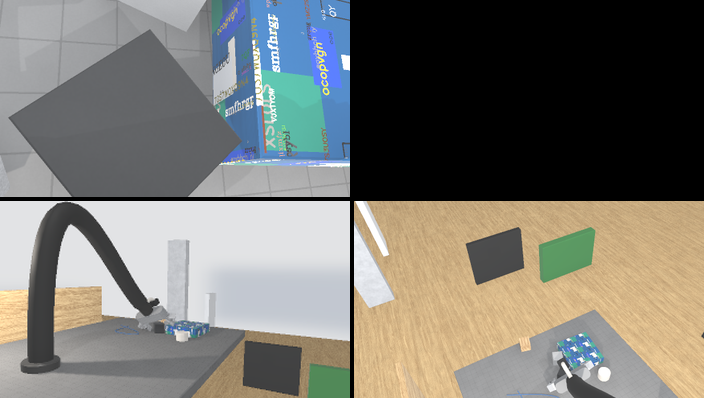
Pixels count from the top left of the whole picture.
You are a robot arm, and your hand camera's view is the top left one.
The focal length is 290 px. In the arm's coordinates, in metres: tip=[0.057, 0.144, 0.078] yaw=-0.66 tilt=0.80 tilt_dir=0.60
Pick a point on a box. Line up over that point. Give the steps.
Box: at (317, 15)
Going straight down, the gripper lands at: (167, 163)
Error right in the picture ≈ 0.046 m
Error up in the picture ≈ 0.051 m
Picture right, in the arm's axes = (cos(yaw), sin(yaw)) = (cos(-0.66), sin(-0.66)) = (0.790, -0.613)
Picture up, in the arm's axes = (-sin(yaw), cos(yaw)) = (0.613, 0.790)
Move = error right * picture right + error up * picture up = 0.046 * (0.790, -0.613) + 0.051 * (0.613, 0.790) = (0.068, 0.012) m
New position = tip + move = (0.057, 0.144) + (0.068, 0.012) = (0.125, 0.156) m
Length of the move = sqrt(0.068^2 + 0.012^2) = 0.069 m
Lined up before moving (within 0.02 m)? 0.069 >= 0.02, so no
